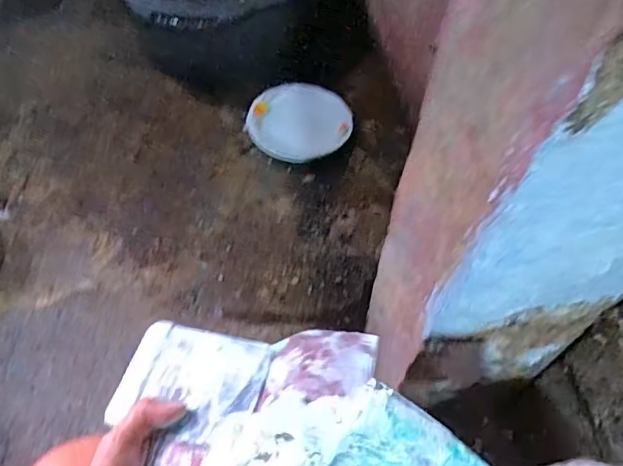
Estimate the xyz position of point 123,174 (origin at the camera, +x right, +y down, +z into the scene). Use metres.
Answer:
(-0.369, -0.114, 1.054)

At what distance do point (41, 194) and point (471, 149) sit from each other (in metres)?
0.908

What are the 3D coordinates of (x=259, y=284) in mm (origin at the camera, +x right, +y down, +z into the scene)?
(-89, 88, 914)

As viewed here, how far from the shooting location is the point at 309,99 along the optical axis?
1170mm

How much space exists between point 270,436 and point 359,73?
0.975 m

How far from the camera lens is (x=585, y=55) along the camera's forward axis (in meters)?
0.240

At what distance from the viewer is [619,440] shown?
54.3 cm

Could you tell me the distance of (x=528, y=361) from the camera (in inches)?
24.21

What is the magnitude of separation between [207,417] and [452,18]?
1.015 feet

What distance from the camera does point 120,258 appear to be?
3.062ft

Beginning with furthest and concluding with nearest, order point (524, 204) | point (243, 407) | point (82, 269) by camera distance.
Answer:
point (82, 269)
point (243, 407)
point (524, 204)

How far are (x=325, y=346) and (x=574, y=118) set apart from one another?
21.9cm

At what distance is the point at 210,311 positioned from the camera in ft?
2.836

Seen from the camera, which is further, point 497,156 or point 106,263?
point 106,263

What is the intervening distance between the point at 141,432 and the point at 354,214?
0.709 meters

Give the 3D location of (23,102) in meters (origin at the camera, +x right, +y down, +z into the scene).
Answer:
(-0.577, -0.263, 1.080)

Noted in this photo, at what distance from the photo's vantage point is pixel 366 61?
1.165 meters

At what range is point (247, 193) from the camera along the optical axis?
3.378 ft

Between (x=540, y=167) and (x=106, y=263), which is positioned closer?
(x=540, y=167)

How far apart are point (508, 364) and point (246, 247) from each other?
50.2 centimetres

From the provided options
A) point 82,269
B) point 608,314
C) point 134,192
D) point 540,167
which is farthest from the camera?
point 134,192

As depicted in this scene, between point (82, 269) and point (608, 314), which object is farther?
point (82, 269)

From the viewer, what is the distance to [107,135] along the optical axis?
1.102m
